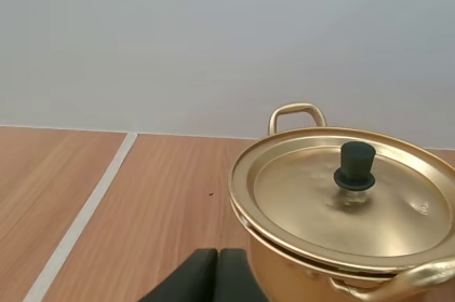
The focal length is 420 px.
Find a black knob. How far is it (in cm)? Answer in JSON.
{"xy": [355, 177], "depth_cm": 27.7}
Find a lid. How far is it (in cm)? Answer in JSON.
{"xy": [308, 193], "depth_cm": 27.6}
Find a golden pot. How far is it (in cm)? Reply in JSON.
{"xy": [361, 222], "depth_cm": 25.3}
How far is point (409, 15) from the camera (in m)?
0.424
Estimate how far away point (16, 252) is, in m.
0.317
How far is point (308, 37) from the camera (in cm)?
43.7
